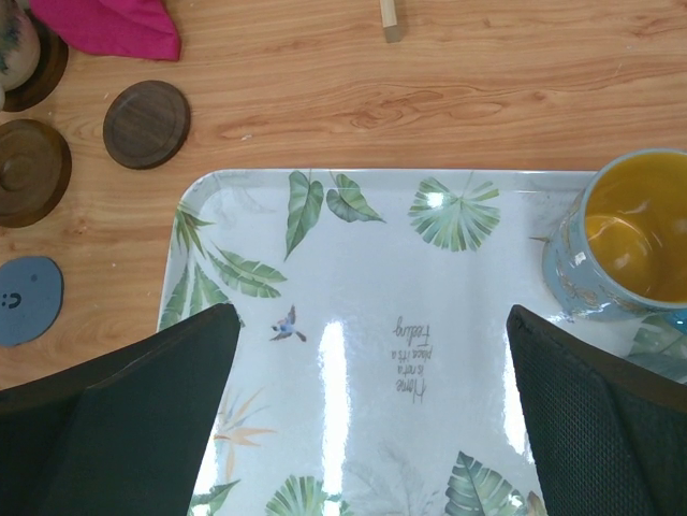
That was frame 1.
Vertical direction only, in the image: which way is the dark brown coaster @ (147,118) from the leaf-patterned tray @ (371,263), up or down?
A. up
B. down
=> A.
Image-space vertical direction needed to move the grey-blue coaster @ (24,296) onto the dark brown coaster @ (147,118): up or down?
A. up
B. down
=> A.
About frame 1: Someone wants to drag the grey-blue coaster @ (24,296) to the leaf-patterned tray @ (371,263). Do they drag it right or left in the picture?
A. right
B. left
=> A.
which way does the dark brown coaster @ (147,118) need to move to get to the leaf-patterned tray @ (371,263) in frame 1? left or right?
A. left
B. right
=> B.
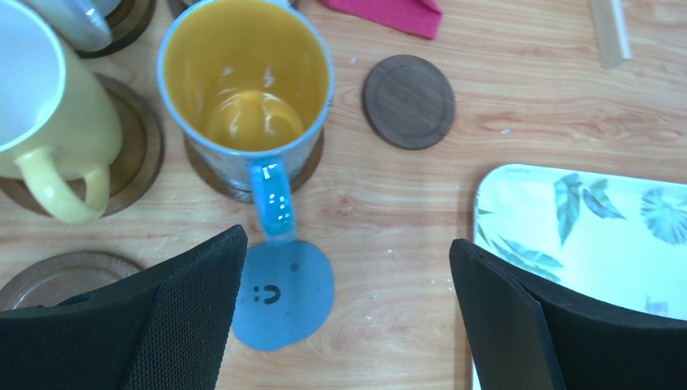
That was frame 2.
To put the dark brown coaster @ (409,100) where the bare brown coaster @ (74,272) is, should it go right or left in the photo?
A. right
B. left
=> B.
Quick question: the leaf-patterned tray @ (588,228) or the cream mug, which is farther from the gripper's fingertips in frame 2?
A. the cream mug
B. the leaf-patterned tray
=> B.
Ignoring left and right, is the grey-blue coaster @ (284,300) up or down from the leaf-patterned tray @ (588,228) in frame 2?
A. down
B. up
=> A.
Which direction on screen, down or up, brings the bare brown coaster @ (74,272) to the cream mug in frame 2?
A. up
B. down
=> A.
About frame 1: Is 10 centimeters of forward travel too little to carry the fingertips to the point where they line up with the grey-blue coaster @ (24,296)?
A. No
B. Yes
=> B.
